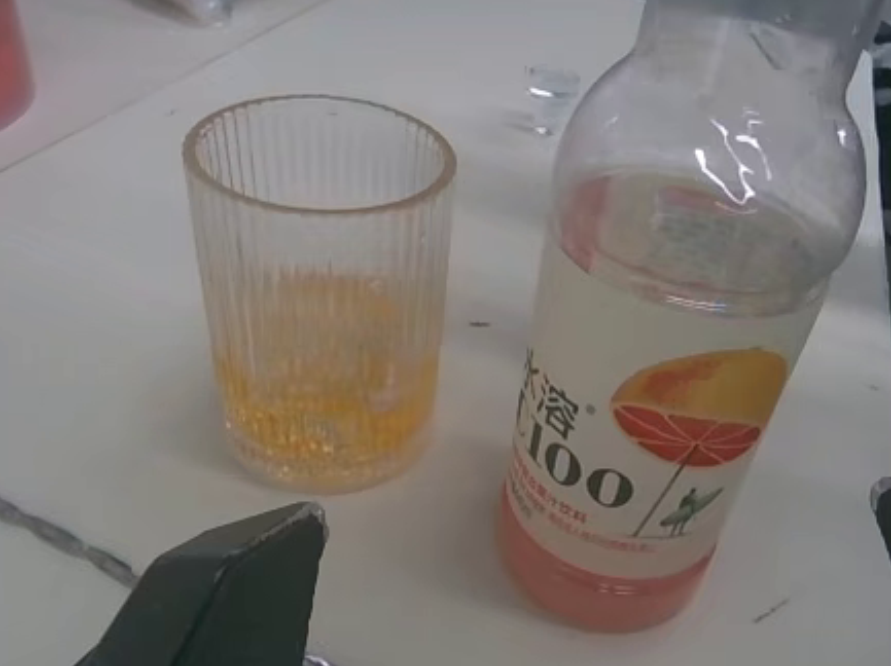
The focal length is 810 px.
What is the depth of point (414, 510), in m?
0.244
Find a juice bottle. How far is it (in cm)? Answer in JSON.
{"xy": [713, 161], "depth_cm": 15.2}
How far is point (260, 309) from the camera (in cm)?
20.6
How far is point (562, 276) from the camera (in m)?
0.171
